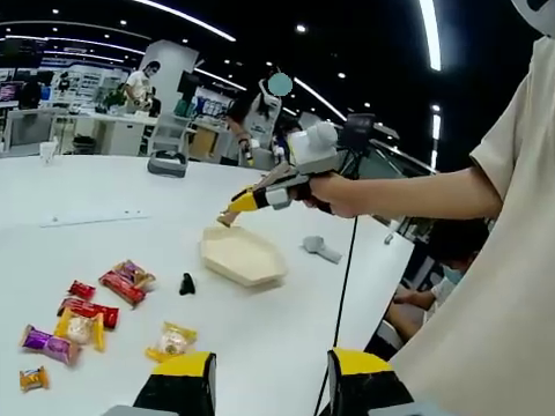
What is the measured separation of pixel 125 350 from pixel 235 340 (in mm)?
165

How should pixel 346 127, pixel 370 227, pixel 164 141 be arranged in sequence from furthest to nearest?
pixel 164 141 > pixel 346 127 > pixel 370 227

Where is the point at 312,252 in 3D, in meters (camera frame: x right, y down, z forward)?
(0.111, 0.138, 0.750)

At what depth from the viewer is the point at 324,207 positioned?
403 millimetres

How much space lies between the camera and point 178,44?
179.80 inches

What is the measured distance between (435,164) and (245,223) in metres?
5.660

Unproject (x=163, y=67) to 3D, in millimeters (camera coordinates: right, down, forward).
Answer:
(-2575, -3386, 4604)

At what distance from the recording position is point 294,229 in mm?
881

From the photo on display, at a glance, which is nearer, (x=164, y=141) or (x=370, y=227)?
(x=370, y=227)

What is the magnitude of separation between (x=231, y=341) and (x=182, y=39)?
6.219 meters

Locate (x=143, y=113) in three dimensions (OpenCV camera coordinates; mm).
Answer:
(-2042, -1538, 3220)

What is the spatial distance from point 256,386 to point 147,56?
20.822ft

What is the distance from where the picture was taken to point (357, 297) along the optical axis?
0.588m

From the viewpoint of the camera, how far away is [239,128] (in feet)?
5.276

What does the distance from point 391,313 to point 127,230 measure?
842 millimetres

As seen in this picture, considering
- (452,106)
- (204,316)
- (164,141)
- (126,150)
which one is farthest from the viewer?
(452,106)

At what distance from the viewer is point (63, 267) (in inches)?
11.23

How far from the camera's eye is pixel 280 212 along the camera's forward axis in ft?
3.323

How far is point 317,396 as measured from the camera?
0.877ft

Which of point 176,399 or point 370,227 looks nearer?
point 176,399

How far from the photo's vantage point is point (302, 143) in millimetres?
357

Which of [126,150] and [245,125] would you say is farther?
[126,150]

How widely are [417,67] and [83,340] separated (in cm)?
411.1
